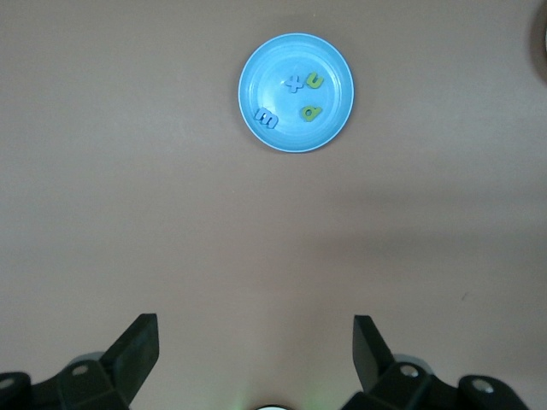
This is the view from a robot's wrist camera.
<question>The point at [272, 78] is how far from the camera, in millimeters? No need to be exact.</question>
<answer>~585mm.</answer>
<question>Would the point at [378, 324] be more than 1000mm from the camera in this shot? (Y/N)</question>
<answer>N.</answer>
<question>Estimate the distance from the camera to the point at [464, 278]. Give it in millimeters. No need to be exact.</question>
<answer>~644mm.</answer>
